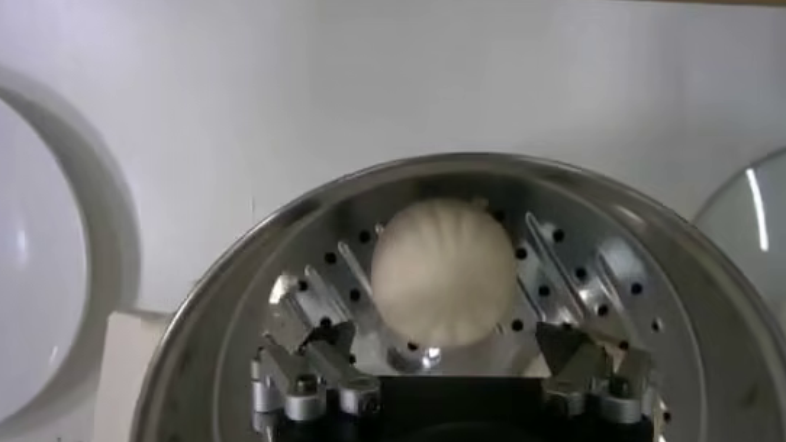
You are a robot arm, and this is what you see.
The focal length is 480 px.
width across the baozi at (444, 270) = 3 inches
